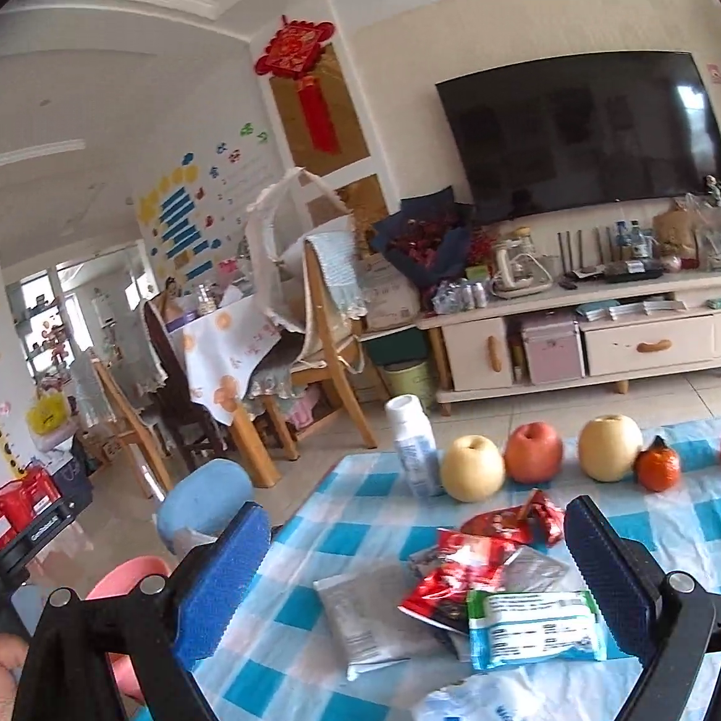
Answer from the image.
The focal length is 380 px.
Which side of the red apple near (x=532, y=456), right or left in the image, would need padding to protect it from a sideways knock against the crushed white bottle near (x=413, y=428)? left
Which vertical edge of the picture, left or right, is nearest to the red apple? right
